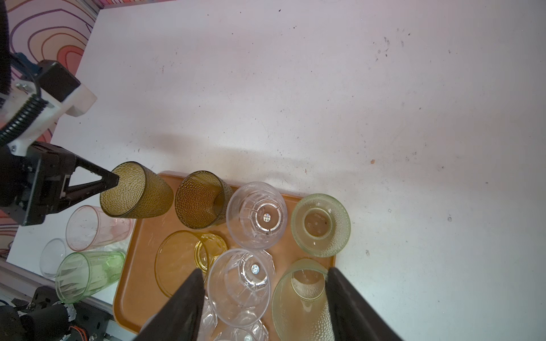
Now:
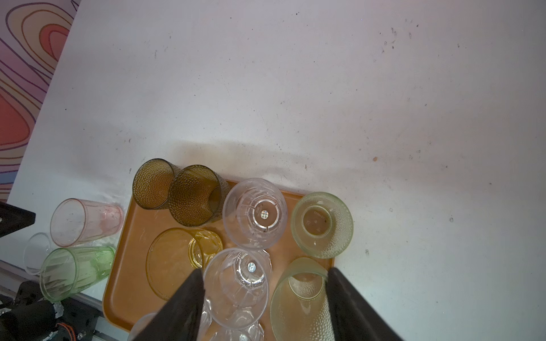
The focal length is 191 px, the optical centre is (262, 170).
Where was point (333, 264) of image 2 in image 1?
[334, 265]
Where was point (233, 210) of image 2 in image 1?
[236, 213]
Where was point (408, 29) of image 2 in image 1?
[401, 38]
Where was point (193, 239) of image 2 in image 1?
[199, 243]
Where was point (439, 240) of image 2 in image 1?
[438, 239]
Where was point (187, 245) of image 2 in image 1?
[193, 249]
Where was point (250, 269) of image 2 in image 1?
[253, 271]
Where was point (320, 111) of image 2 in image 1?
[319, 117]
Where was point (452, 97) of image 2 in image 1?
[445, 101]
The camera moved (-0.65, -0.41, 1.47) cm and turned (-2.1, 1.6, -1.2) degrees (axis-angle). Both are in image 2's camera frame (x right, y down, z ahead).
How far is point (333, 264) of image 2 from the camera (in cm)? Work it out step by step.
In image 1: (334, 265)
Lens distortion: small, but non-square pixels can throw off triangulation
Depth by eye: about 28.2 cm
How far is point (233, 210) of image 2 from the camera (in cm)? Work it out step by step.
In image 1: (236, 213)
Lens distortion: small
Corrected for the turn = (236, 213) rotated by (2.1, -1.6, 1.2) degrees = (230, 205)
Shift in y = 205 - 210 = -5 px, too small to triangulate
Depth by eye: about 26.6 cm
